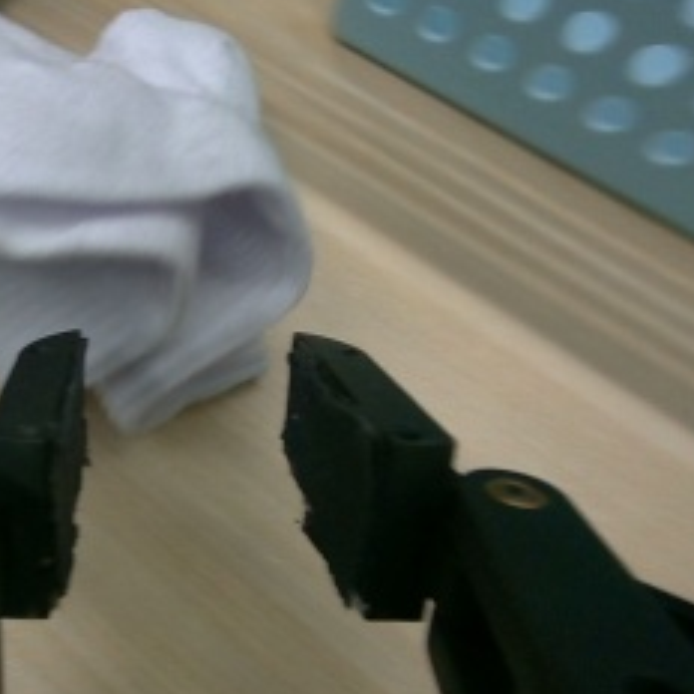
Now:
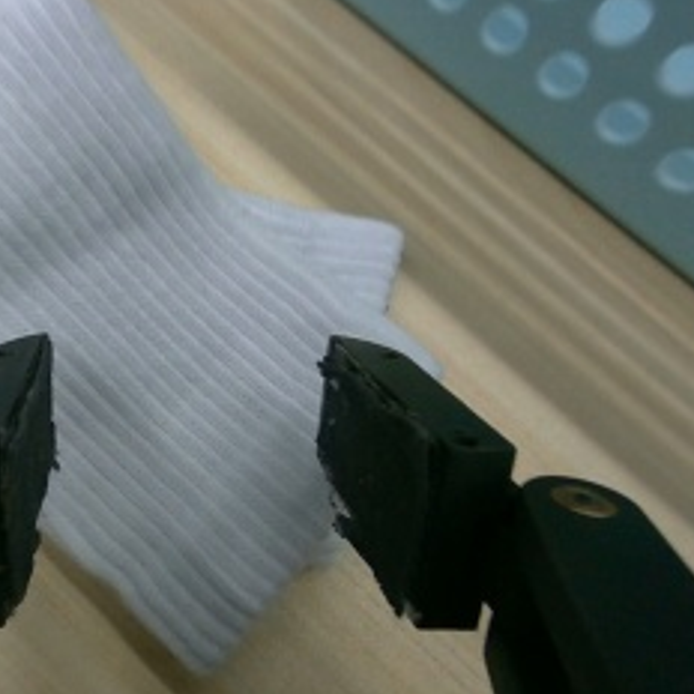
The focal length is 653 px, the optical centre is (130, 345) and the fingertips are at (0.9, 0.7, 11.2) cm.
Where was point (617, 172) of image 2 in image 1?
[612, 155]
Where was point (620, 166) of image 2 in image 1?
[614, 150]
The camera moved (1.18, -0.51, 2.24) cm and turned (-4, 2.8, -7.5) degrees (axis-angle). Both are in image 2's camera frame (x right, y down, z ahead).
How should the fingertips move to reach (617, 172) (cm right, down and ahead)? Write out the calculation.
Same point in image 1: (612, 155)
Lens distortion: small
Corrected for the turn = (612, 155) rotated by (4, -2.8, 7.5) degrees = (596, 174)
Parallax in x = 596 - 617 = -21 px
Pixels from centre = 596 - 130 = 466 px
Depth = (focal length * move right - pixels from centre * move ahead) / parallax = (653 * 1.18 - 466 * 2.24) / (-21) = (770.54 - 1043.84) / (-21) = -273.3 / (-21) = 13.0 cm
Right of the camera: about 9.9 cm
Down from the camera: about -3.5 cm
Offset = (right, down, depth) - fingertips = (9.9, -3.5, 13.0) - (0.9, 0.7, 11.2) = (9.0, -4.2, 1.8) cm
Between the fingers? no
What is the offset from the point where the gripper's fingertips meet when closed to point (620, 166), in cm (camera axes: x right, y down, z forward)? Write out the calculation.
Same point in image 1: (614, 150)
Lens distortion: small
Corrected for the turn = (614, 150) rotated by (4, -2.8, 7.5) degrees = (599, 170)
Parallax in x = 599 - 620 = -21 px
Pixels from centre = 599 - 130 = 469 px
Depth = (focal length * move right - pixels from centre * move ahead) / parallax = (653 * 1.18 - 469 * 2.24) / (-21) = (770.54 - 1050.56) / (-21) = -280.02 / (-21) = 13.3 cm
Right of the camera = (x - centre x) * depth / focal length = (620 - 130) * 13.3 / 653 = 10.0 cm
Down from the camera = (y - centre y) * depth / focal length = (166 - 345) * 13.3 / 653 = -3.6 cm
Offset = (right, down, depth) - fingertips = (10.0, -3.6, 13.3) - (0.9, 0.7, 11.2) = (9.1, -4.3, 2.1) cm
Between the fingers? no
